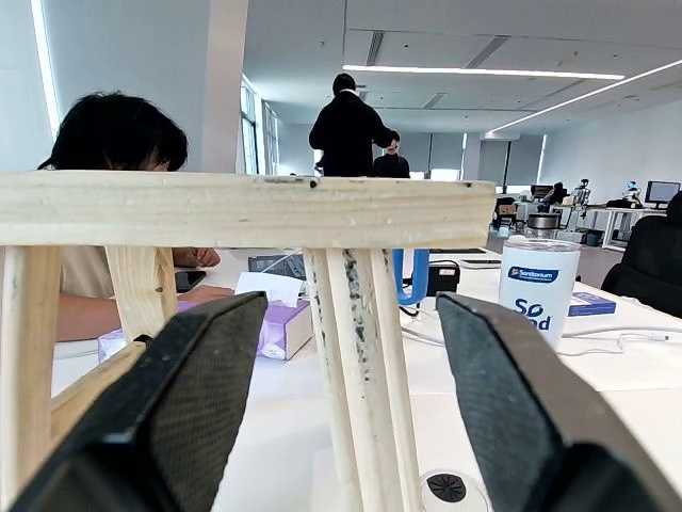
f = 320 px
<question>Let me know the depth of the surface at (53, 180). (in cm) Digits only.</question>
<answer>9.2</answer>
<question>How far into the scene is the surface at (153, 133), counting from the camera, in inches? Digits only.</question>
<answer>29.6</answer>
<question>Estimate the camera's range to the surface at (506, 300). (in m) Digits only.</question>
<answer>0.418</answer>
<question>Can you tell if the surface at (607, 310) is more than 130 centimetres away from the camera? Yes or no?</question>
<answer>no</answer>
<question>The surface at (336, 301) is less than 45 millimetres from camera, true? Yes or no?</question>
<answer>no</answer>
